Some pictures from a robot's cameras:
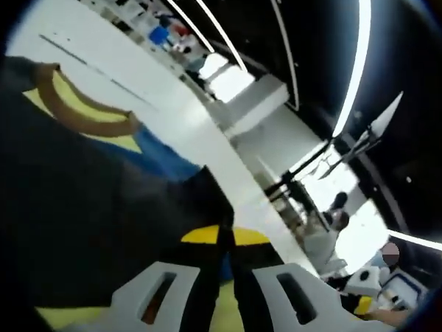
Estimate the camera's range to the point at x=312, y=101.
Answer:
approx. 3.27 m
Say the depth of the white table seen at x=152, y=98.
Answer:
approx. 0.27 m
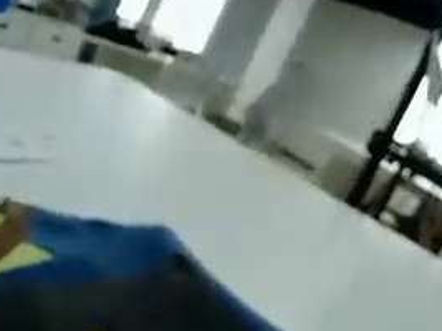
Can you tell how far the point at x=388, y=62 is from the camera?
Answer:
approx. 3.97 m
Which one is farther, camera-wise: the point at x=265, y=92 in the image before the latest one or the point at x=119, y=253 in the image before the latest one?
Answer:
the point at x=265, y=92 in the image before the latest one
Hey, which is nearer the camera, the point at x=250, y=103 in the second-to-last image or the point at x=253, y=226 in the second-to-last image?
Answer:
the point at x=253, y=226 in the second-to-last image
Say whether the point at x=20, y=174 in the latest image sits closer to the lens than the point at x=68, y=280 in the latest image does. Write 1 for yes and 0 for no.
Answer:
0
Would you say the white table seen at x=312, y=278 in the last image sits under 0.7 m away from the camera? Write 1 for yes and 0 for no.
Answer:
1
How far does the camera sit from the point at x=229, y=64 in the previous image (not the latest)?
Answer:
approx. 5.01 m
